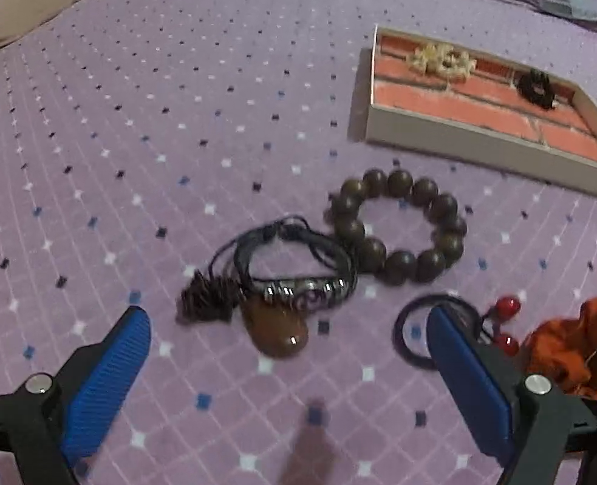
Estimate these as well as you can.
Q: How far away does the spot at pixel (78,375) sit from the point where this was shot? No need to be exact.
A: Roughly 76 millimeters
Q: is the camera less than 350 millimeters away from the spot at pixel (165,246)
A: Yes
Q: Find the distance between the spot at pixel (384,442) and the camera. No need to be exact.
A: Roughly 159 millimeters
